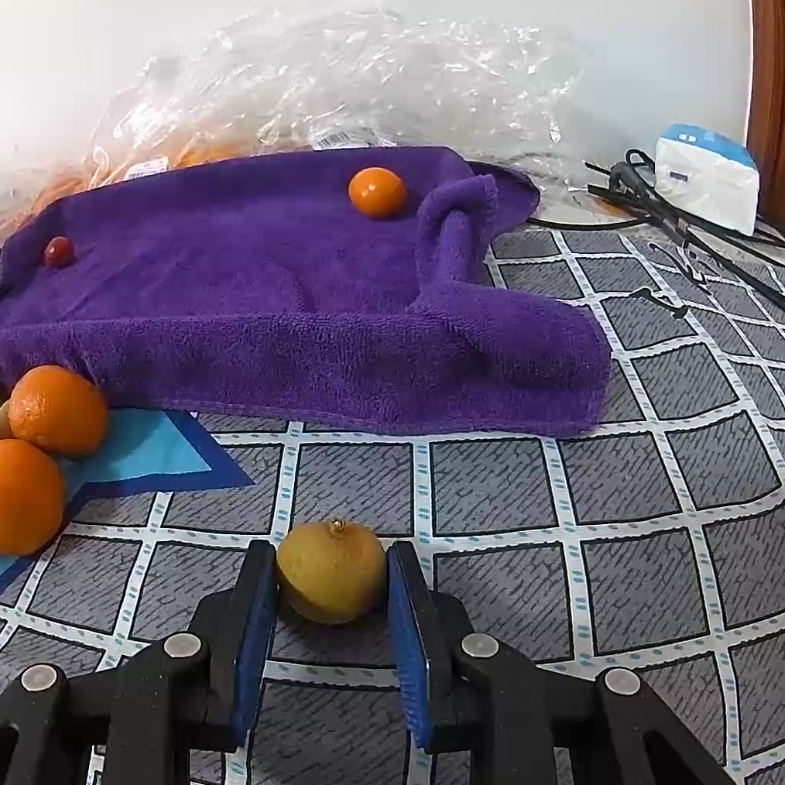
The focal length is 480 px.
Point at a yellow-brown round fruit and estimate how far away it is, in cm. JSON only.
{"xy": [331, 574], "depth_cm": 10.4}
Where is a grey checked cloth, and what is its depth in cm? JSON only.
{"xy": [670, 527], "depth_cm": 11.3}
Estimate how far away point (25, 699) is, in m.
0.06
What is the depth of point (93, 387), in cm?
17.2
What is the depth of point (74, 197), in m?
0.33
